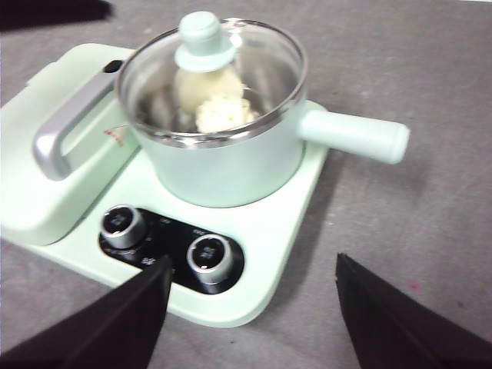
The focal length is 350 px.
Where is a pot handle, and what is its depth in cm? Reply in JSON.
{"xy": [374, 138], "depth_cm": 26.1}
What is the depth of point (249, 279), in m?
0.267
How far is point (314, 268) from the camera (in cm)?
32.5
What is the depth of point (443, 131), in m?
0.412
